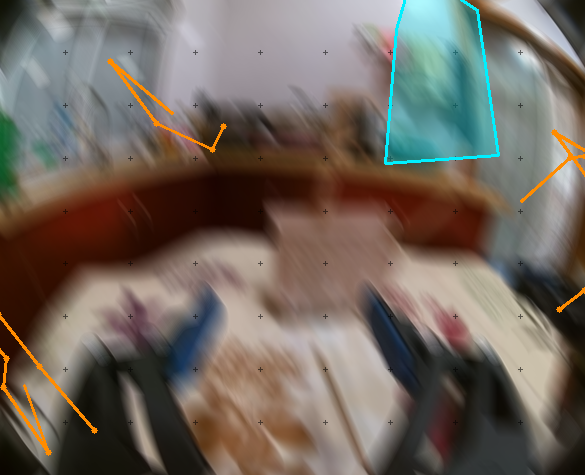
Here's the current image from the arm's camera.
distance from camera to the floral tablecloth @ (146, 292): 323 mm
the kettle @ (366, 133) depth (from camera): 730 mm
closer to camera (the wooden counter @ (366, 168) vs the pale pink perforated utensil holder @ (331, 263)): the pale pink perforated utensil holder
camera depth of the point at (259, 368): 227 mm
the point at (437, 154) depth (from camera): 761 mm
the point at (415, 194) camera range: 605 mm
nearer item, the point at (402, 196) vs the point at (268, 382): the point at (268, 382)
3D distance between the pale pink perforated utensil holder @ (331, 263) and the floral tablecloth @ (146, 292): 312 mm
